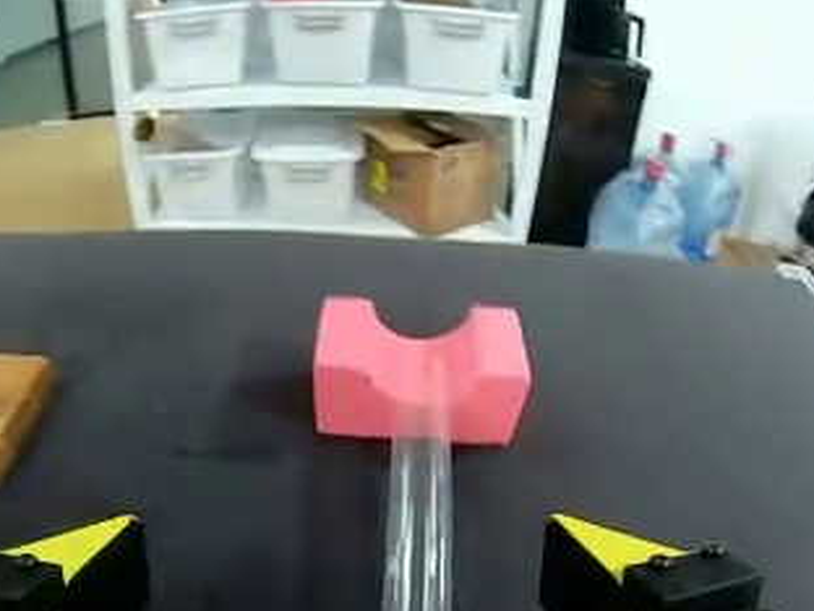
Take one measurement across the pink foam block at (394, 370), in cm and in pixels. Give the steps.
Physical size: about 7.9 cm
Edge pixels: (313, 365), (529, 379)
Size in pixels = sqrt((529 - 313)^2 + (379 - 365)^2) = 216 px
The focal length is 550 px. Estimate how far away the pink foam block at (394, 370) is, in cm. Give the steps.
Depth = focal length * physical size / size in pixels = 550 * 7.9 / 216 = 20.1 cm
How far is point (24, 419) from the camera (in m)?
0.21
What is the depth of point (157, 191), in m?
1.62
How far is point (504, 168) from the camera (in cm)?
161.3
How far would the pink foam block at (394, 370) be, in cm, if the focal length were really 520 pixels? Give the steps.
Depth = focal length * physical size / size in pixels = 520 * 7.9 / 216 = 19.0 cm
